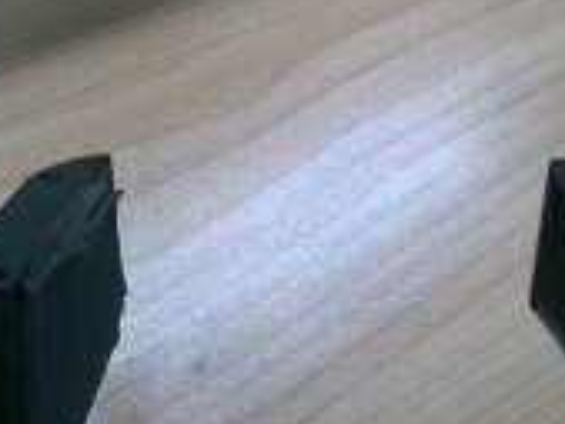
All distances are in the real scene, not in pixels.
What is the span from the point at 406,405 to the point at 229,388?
0.118 ft

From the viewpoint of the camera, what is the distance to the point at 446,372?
15.0 cm

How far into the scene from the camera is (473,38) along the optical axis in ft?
0.631

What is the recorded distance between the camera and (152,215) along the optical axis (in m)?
0.154

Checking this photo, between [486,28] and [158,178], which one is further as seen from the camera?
[486,28]

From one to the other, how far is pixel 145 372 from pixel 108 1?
0.298 feet

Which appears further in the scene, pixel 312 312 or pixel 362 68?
pixel 362 68

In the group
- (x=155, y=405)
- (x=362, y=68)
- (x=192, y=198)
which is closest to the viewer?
(x=155, y=405)

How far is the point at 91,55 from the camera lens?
169 millimetres

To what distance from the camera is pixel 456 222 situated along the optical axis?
6.55 inches

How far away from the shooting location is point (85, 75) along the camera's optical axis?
166mm

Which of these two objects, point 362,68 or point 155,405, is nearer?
point 155,405

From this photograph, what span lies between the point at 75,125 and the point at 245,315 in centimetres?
5.7

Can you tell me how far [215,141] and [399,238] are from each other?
4.7 centimetres

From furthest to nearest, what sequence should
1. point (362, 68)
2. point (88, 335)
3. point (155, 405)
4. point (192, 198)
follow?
point (362, 68), point (192, 198), point (155, 405), point (88, 335)

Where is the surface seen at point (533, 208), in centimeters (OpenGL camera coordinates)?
(5.9, 0.1, -17.2)

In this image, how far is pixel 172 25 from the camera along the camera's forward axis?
6.94 inches

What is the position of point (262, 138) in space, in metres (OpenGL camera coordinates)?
(-0.005, 0.017, -0.167)

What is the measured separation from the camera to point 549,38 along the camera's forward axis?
0.197 m

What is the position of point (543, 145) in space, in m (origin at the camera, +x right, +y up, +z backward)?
(0.065, 0.017, -0.180)

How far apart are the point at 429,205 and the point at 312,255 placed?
31 millimetres

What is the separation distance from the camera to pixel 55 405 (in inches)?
3.11

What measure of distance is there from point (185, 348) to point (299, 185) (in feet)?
0.148
